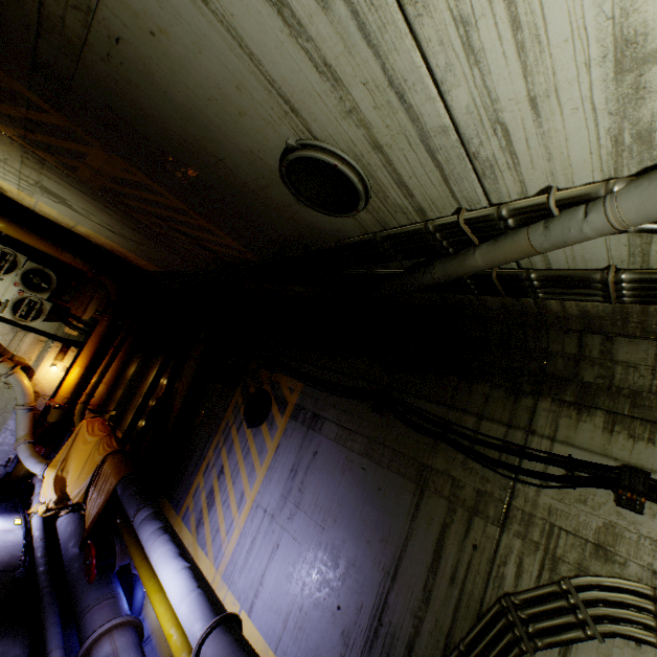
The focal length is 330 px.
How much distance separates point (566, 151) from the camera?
72.8 inches

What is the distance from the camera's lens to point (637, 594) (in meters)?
2.84

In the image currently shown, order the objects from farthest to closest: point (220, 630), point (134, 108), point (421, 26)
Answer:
point (220, 630)
point (134, 108)
point (421, 26)

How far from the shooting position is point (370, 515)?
4655 millimetres

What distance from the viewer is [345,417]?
5.63m

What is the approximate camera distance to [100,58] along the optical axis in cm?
264

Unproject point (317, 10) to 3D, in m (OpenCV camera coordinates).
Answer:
(-0.05, -1.60, 1.70)

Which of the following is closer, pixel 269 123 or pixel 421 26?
pixel 421 26

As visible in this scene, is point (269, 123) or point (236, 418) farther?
point (236, 418)

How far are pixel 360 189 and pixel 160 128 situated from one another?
81.4 inches

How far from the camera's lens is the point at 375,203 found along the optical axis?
2.97 metres

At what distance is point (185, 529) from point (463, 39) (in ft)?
28.2

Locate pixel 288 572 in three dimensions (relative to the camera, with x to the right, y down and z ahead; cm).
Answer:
(-61, 372, 508)

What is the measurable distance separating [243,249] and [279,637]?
577 centimetres

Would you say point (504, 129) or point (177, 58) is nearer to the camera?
point (504, 129)

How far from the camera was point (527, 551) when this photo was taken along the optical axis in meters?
3.45

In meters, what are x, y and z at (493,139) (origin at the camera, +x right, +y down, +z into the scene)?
(0.96, -1.10, 1.96)

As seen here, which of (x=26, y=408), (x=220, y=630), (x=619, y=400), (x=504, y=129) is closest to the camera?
(x=504, y=129)

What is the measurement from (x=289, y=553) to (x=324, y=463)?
4.70 feet

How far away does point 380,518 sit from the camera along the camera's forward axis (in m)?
4.55

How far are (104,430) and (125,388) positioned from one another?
2.76 metres

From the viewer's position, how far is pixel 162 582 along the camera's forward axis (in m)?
4.97

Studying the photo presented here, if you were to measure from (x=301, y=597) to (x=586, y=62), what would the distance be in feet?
20.4
